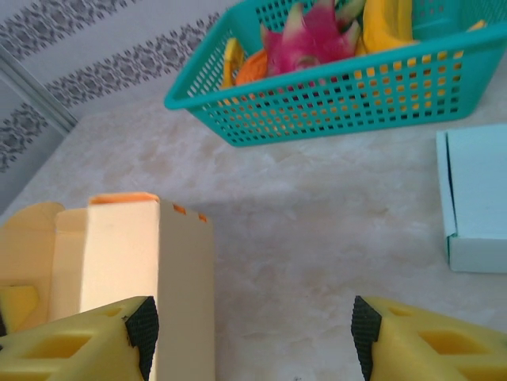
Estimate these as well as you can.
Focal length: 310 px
Which half of a mirrored copy of this photo contains the paper box located at (472, 154), right or left?
(1) left
(2) right
Answer: 1
Before grasping, the arm should get the paper box located at (472, 154) into the image centre. Should the camera yaw left or right?
(1) right
(2) left
Answer: 1
